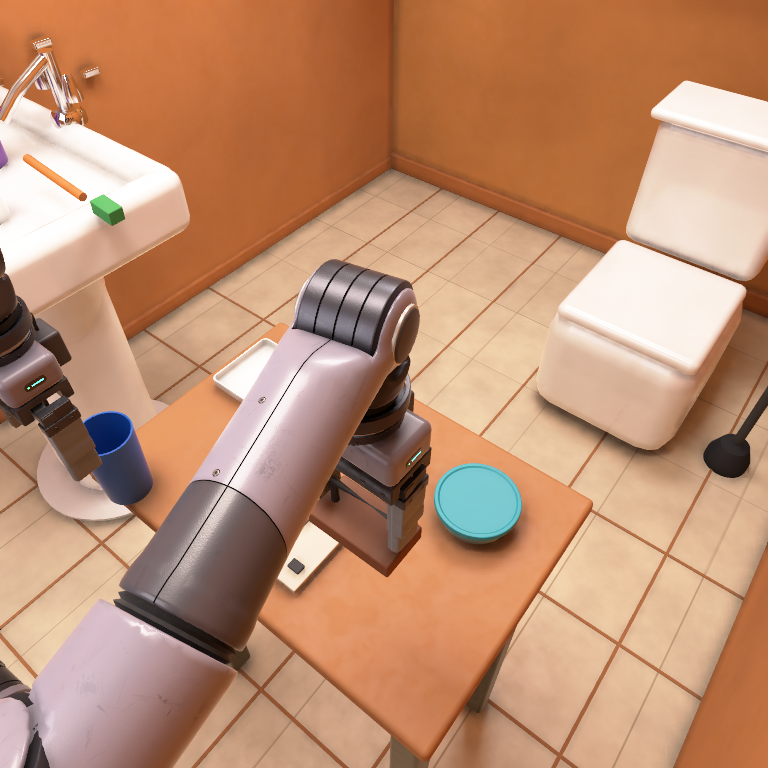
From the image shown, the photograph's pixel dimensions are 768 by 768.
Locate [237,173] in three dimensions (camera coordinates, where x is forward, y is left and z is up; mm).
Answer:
(2307, 525, 754)

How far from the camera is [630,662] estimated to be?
1515 mm

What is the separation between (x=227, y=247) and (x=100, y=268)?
1334 millimetres

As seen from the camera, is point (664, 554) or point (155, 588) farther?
point (664, 554)

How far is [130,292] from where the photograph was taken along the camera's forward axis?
217.0 centimetres

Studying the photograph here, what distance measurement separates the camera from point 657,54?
2069mm

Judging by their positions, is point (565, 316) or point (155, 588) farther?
point (565, 316)

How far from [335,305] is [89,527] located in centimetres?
165.0

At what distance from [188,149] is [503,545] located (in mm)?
1772

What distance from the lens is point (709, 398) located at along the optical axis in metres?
2.076

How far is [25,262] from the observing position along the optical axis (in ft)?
3.378

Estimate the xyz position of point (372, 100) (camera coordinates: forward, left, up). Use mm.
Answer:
(2723, 49, 1198)

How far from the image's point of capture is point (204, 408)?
993 mm

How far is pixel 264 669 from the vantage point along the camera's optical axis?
4.929 feet

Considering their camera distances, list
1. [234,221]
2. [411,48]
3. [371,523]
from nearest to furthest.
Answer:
[371,523] → [234,221] → [411,48]

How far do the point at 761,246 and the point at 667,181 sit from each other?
0.308m

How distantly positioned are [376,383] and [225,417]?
66.4 centimetres

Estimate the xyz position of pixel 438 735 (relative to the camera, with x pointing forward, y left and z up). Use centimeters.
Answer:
(68.6, -5.8, -37.4)

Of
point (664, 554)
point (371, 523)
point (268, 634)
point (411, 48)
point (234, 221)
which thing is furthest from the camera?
point (411, 48)

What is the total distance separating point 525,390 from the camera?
209.8cm

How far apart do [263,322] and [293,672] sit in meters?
1.232

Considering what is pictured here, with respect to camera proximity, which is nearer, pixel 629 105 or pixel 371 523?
pixel 371 523

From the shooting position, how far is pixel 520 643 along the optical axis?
1.544 m
